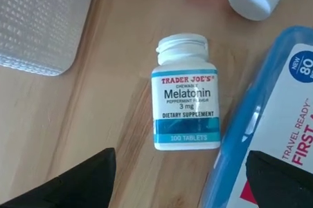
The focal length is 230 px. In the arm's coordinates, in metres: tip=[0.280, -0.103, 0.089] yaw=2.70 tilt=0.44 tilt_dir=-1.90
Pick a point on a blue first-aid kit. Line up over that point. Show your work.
Blue first-aid kit: at (303, 144)
Where the gripper would land: (178, 151)
Error right in the image ≈ 0.080 m
Error up in the image ≈ 0.006 m
Image right, in the arm's axes = (cos(yaw), sin(yaw)) = (cos(2.70), sin(2.70)) = (-0.904, 0.427)
Image up, in the arm's axes = (-sin(yaw), cos(yaw)) = (-0.427, -0.904)
Move = error right × image right + error up × image up = 0.080 × (-0.904, 0.427) + 0.006 × (-0.427, -0.904) = (-0.075, 0.029) m
Target = tip + move = (0.280, -0.103) + (-0.075, 0.029) = (0.205, -0.074) m
Length of the move = √((-0.075)² + 0.029²) = 0.080 m
Already lined up (within 0.02 m)? 0.080 ≥ 0.02, so no
